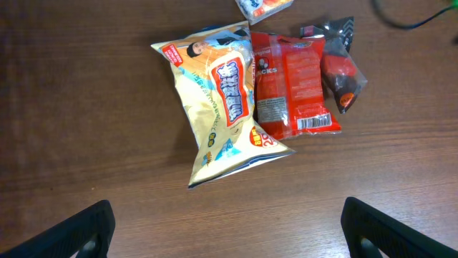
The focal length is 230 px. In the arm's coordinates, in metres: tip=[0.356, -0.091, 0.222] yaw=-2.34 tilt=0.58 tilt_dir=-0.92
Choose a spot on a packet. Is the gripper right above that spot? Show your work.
Packet: at (344, 78)
Where the gripper would land: (213, 175)
Gap right in the picture ~ 0.185 m
Gap up in the picture ~ 0.133 m
Picture right, in the arm's axes = (cos(yaw), sin(yaw)) = (cos(-2.34), sin(-2.34)) = (-0.696, -0.718)
Picture up, in the arm's axes = (-sin(yaw), cos(yaw)) = (0.718, -0.696)
Move = gap right * picture right + gap up * picture up = 0.185 * (-0.696, -0.718) + 0.133 * (0.718, -0.696) = (-0.033, -0.225) m
Target = tip + move = (0.356, -0.091) + (-0.033, -0.225) = (0.323, -0.316) m
Length of the move = sqrt((-0.033)**2 + (-0.225)**2) = 0.227 m
Lined up (within 0.02 m)? 0.227 >= 0.02, so no
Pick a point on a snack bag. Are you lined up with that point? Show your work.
Snack bag: at (210, 56)
Where the gripper would land: (213, 175)
Gap right in the picture ~ -0.006 m
Gap up in the picture ~ 0.143 m
Picture right, in the arm's axes = (cos(yaw), sin(yaw)) = (cos(-2.34), sin(-2.34)) = (-0.696, -0.718)
Picture up, in the arm's axes = (-sin(yaw), cos(yaw)) = (0.718, -0.696)
Move = gap right * picture right + gap up * picture up = -0.006 * (-0.696, -0.718) + 0.143 * (0.718, -0.696) = (0.107, -0.095) m
Target = tip + move = (0.356, -0.091) + (0.107, -0.095) = (0.463, -0.186) m
Length of the move = sqrt(0.107**2 + (-0.095)**2) = 0.143 m
Lined up (within 0.02 m)? 0.143 >= 0.02, so no
